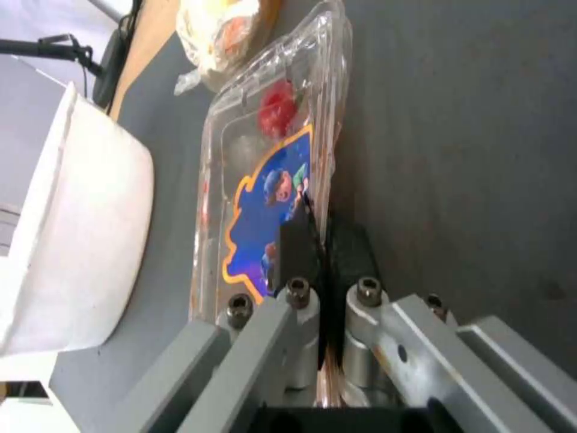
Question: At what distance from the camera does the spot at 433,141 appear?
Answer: approx. 4.7 in

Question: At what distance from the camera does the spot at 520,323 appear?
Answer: approx. 3.5 in

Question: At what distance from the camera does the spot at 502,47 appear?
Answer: approx. 4.3 in

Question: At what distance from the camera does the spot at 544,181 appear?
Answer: approx. 3.7 in

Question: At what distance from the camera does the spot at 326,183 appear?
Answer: approx. 5.1 in

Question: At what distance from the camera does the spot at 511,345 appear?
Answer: approx. 2.7 in

